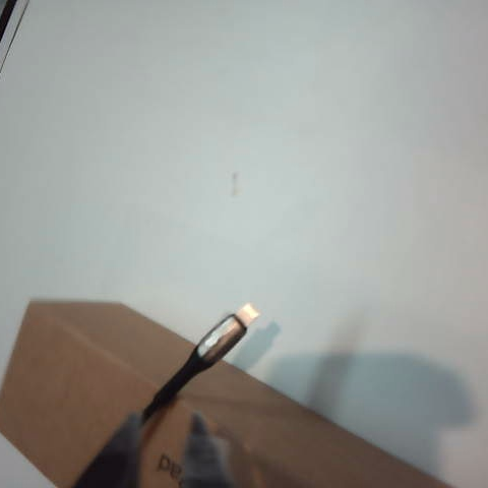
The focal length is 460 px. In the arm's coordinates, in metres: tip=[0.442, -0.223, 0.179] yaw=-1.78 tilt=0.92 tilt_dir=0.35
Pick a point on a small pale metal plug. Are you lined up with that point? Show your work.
Small pale metal plug: pixel (249, 312)
Where the gripper would land if it went straight down: (365, 395)
Gap right in the image: about -0.026 m
Gap up in the image: about 0.032 m
Image right, in the arm's axes = (cos(yaw), sin(yaw)) = (cos(-1.78), sin(-1.78)) = (-0.208, -0.978)
Image up, in the arm's axes = (-sin(yaw), cos(yaw)) = (0.978, -0.208)
Move = gap right * image right + gap up * image up = -0.026 * (-0.208, -0.978) + 0.032 * (0.978, -0.208) = (0.037, 0.019) m
Goal = tip + move = (0.442, -0.223) + (0.037, 0.019) = (0.479, -0.204) m
Length of the move = sqrt(0.037^2 + 0.019^2) = 0.042 m
Lined up (within 0.02 m)? 0.042 >= 0.02, so no
